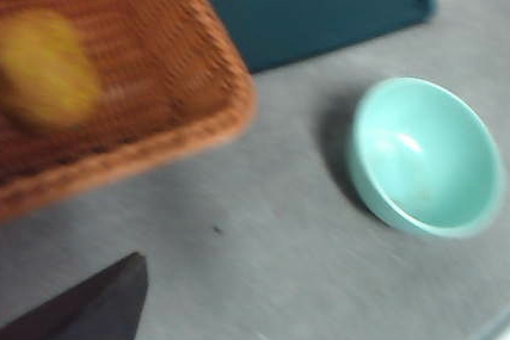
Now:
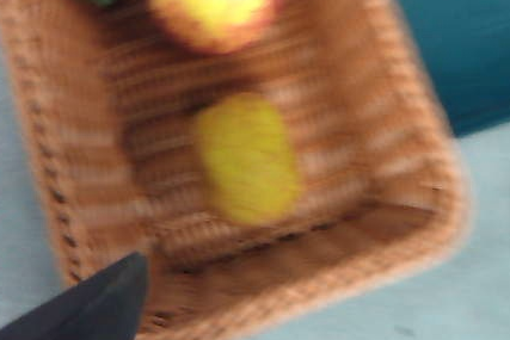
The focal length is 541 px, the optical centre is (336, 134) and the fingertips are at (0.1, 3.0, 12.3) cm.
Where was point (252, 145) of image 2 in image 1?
[46, 45]
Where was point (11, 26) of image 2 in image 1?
out of view
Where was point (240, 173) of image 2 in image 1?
[35, 70]
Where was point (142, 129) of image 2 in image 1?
out of view
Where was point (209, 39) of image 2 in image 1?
out of view
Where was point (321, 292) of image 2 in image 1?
[121, 164]
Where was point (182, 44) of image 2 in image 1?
out of view
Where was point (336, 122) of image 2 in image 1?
[137, 56]
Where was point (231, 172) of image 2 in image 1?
[25, 70]
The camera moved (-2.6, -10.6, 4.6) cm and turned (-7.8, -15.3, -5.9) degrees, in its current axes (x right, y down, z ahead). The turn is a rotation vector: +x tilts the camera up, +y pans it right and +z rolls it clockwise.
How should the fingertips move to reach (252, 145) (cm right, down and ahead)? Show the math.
Match in image 1: (46, 45)
Lens distortion: small
Corrected for the turn = (46, 45) rotated by (7.8, 15.3, 5.9) degrees = (219, -41)
Parallax in y = -41 − 145 = -186 px
Pixels from centre = -41 − 134 = -175 px
Depth = (focal length × move down − pixels from centre × move ahead) / parallax = (541 × (-10.6) − (-175) × 4.6) / (-186) = (-5734.6 − (-805)) / (-186) = -4929.6 / (-186) = 26.5 cm
Right of the camera = (x − centre x) × depth / focal length = (252 − 336) × 26.5 / 541 = -4.1 cm
Down from the camera = (y − centre y) × depth / focal length = (145 − 134) × 26.5 / 541 = 0.5 cm
Offset = (right, down, depth) − fingertips = (-4.1, 0.5, 26.5) − (0.1, 3.0, 12.3) = (-4.2, -2.5, 14.2) cm
Between the fingers? no
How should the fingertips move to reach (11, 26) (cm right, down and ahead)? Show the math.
Match in image 1: out of view, so can't triangulate
Depth by eye ≈ 26.2 cm
Right of the camera = (x − centre x) × depth / focal length = (11 − 336) × 26.2 / 541 = -15.7 cm
Down from the camera = (y − centre y) × depth / focal length = (26 − 134) × 26.2 / 541 = -5.2 cm
Offset = (right, down, depth) − fingertips = (-15.7, -5.2, 26.2) − (0.1, 3.0, 12.3) = (-15.8, -8.2, 13.9) cm
Between the fingers? no
